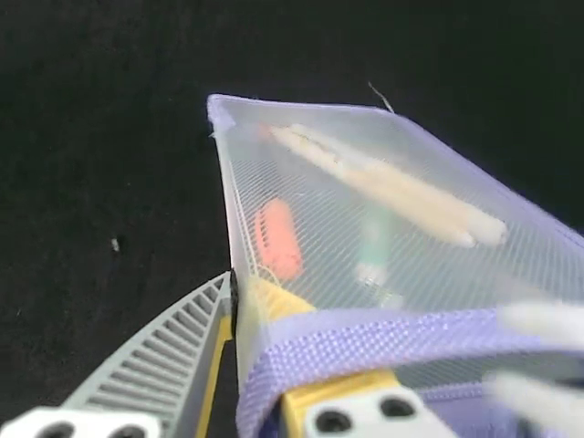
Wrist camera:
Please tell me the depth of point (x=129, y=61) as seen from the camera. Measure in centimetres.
approx. 25.7 centimetres
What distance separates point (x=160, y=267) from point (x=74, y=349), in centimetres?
approx. 7.4 centimetres
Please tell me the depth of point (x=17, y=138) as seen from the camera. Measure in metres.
approx. 0.254 metres
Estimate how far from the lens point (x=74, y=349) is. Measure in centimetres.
approx. 26.5 centimetres
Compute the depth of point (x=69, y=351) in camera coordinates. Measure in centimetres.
approx. 26.4 centimetres
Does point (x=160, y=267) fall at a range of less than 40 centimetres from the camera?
yes
